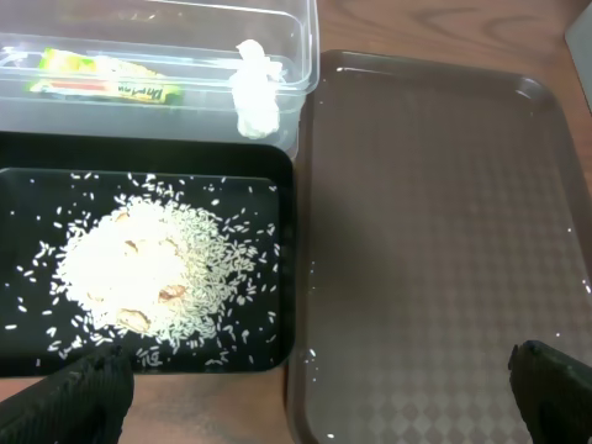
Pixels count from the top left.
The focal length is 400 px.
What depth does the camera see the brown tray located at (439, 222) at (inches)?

14.8

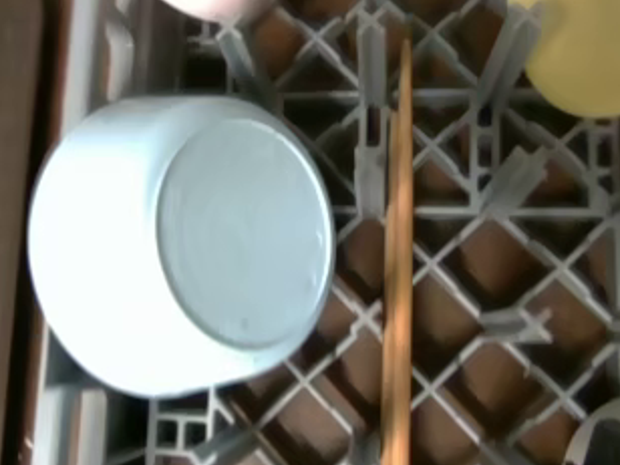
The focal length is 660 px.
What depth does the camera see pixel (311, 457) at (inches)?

11.9

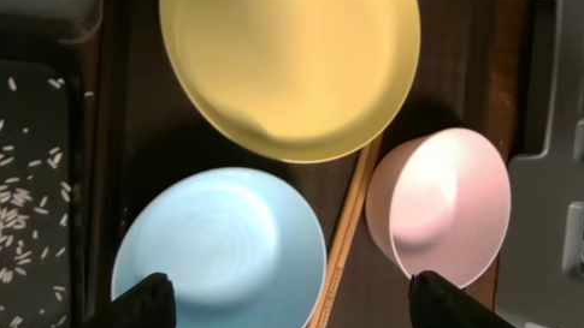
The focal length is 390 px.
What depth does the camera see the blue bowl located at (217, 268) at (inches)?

10.1

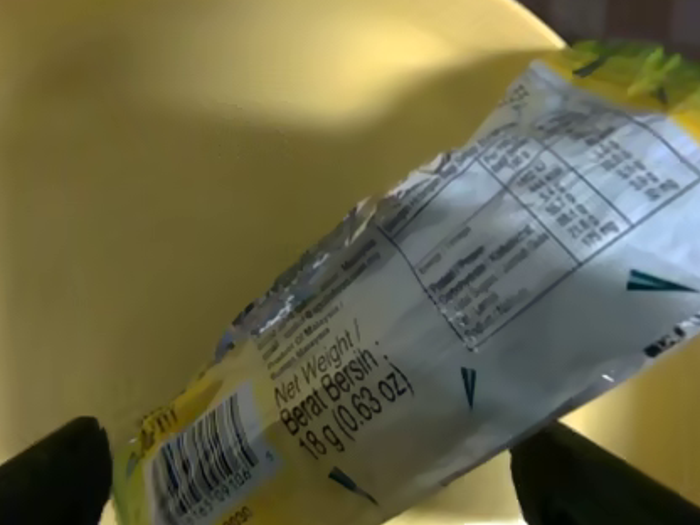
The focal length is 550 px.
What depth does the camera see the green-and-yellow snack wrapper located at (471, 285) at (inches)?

3.2

